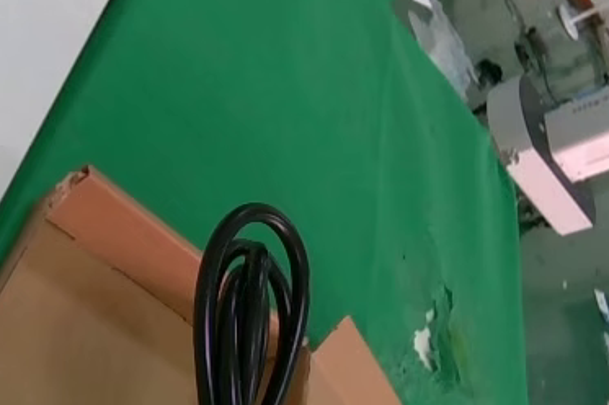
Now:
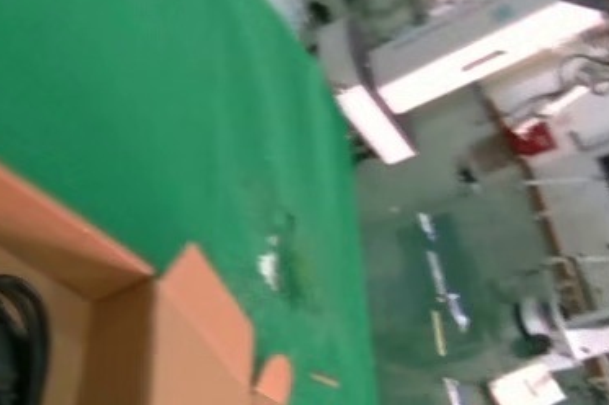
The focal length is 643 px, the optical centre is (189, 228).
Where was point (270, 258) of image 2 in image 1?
[425, 334]
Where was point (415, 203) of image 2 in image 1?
[591, 279]
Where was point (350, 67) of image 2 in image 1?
[522, 130]
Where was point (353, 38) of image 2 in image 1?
[527, 98]
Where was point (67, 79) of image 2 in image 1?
[237, 148]
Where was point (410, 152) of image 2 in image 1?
[588, 223]
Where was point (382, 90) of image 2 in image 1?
[559, 155]
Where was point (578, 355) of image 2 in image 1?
out of view
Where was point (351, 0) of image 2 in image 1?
[527, 58]
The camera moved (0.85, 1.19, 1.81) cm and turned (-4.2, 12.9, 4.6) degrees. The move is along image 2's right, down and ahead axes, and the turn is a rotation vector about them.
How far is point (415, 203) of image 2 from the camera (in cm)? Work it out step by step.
In image 1: (591, 279)
Lens distortion: small
With the camera's turn undone = (591, 279) rotated by (4.2, -12.9, -4.6) degrees = (412, 205)
Parallax in x = 412 - 415 = -3 px, too small to triangulate
Estimated depth ~ 405.7 cm
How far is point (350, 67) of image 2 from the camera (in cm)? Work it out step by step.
In image 1: (522, 130)
Lens distortion: small
With the camera's turn undone = (522, 130) rotated by (4.2, -12.9, -4.6) degrees = (349, 72)
Parallax in y = 72 - 67 = 5 px, too small to triangulate
Estimated depth ~ 281.1 cm
